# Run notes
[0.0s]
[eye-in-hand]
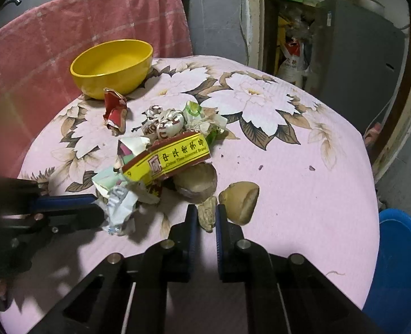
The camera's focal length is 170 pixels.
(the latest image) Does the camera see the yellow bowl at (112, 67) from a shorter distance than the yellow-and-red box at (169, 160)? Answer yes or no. no
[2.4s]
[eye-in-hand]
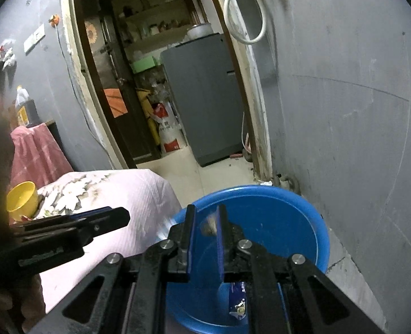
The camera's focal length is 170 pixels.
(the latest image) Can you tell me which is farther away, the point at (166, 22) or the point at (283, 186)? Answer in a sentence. The point at (166, 22) is further.
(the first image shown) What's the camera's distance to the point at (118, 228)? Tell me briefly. Roughly 94 millimeters.
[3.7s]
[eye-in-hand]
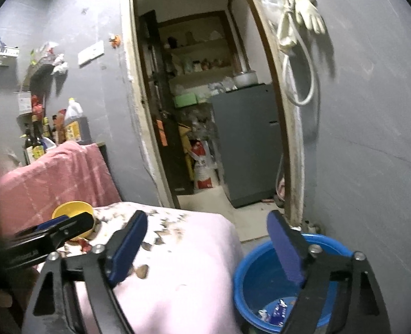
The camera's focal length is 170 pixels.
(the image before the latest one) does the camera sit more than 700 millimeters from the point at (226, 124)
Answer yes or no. yes
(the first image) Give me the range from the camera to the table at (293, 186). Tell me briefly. About 128 millimeters.
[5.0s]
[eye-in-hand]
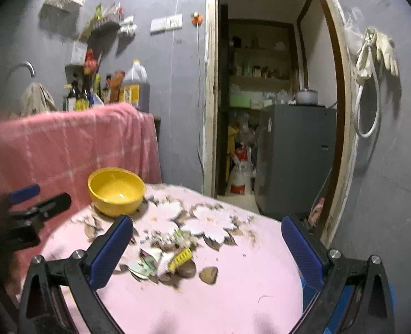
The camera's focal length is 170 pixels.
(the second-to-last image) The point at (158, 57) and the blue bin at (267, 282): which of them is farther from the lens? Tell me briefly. The point at (158, 57).
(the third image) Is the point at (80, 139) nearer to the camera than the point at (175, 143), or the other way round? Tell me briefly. Going with the point at (80, 139).
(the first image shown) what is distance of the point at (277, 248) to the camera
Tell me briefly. About 100 millimeters from the camera.
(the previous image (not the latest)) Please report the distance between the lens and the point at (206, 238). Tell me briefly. 358 millimeters from the camera.
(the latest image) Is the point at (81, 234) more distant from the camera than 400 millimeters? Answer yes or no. no
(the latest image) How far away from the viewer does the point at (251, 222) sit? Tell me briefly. About 370 millimeters from the camera.
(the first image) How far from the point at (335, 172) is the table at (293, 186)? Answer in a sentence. That's roughly 53 millimeters.
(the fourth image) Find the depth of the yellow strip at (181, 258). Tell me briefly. About 226 millimeters.
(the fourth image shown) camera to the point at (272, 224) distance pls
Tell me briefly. Looks like 384 millimeters.
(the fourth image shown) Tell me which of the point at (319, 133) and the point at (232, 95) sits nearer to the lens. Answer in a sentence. The point at (319, 133) is closer.
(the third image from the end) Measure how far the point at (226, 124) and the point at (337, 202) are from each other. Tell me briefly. Roughly 843 millimeters in a straight line.
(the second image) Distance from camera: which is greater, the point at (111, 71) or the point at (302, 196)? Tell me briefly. Probably the point at (111, 71).
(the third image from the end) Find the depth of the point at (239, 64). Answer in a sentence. The depth is 676 millimeters.
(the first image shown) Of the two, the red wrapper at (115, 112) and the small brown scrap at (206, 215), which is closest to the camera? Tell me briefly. The small brown scrap.
